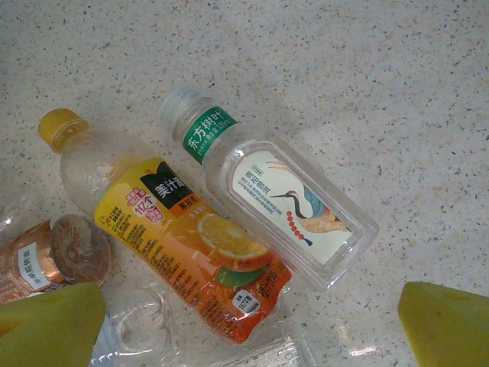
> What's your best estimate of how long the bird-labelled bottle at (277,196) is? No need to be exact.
16 centimetres.
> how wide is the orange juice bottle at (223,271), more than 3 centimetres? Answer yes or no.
Yes.
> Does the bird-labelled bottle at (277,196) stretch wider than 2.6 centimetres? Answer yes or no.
Yes.
